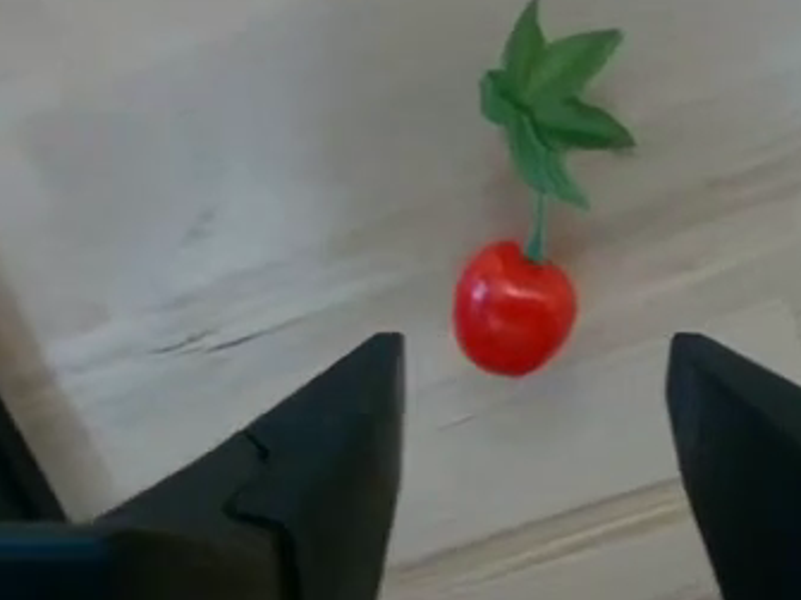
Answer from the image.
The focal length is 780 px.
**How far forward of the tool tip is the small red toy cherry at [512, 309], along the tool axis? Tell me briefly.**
37 millimeters in the pointing direction.

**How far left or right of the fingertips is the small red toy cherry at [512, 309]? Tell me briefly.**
Something like 4 millimeters to the left.

